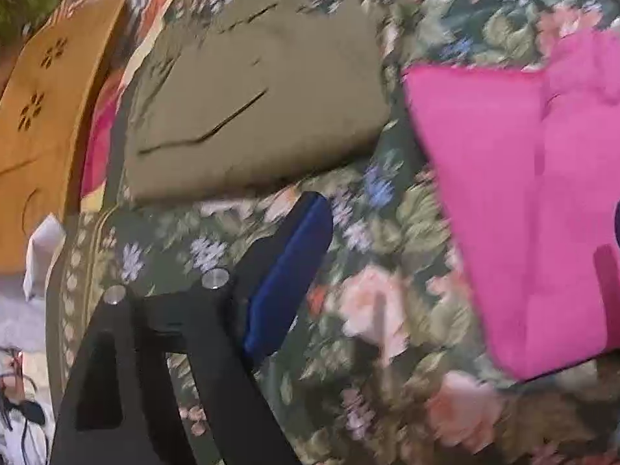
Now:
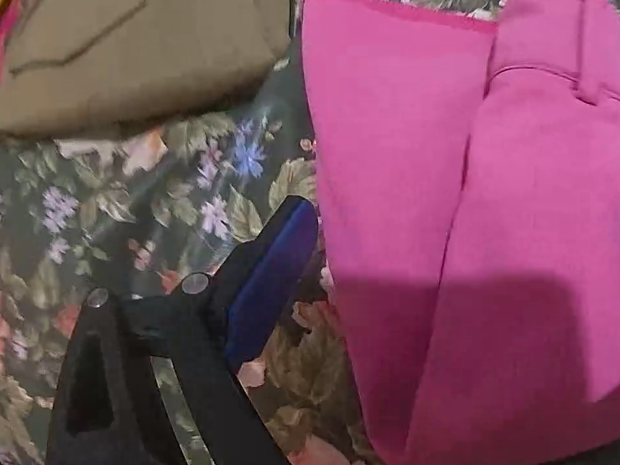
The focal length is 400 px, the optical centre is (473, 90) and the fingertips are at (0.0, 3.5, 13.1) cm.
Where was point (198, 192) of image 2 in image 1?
[338, 223]
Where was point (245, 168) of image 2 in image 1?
[376, 199]
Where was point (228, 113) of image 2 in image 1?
[351, 166]
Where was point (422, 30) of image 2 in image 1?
[493, 84]
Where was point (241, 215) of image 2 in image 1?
[377, 231]
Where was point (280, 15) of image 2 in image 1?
[376, 90]
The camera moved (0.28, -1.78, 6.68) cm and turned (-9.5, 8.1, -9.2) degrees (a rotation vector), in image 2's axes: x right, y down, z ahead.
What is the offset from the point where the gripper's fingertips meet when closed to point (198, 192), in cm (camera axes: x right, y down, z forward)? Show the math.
In image 1: (338, 223)
Lens distortion: too large to triangulate
Depth by eye ≈ 14.7 cm
Right of the camera ≈ -12.6 cm
Down from the camera ≈ 4.7 cm
From the fingertips = (right, down, depth) - fingertips = (-12.6, 4.7, 14.7) - (0.0, 3.5, 13.1) = (-12.6, 1.2, 1.6) cm
Between the fingers? no
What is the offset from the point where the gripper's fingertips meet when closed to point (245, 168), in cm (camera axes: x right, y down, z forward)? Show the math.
In image 1: (376, 199)
Lens distortion: too large to triangulate
Depth by eye ≈ 14.1 cm
Right of the camera ≈ -9.3 cm
Down from the camera ≈ 3.2 cm
From the fingertips = (right, down, depth) - fingertips = (-9.3, 3.2, 14.1) - (0.0, 3.5, 13.1) = (-9.3, -0.3, 1.0) cm
Between the fingers? no
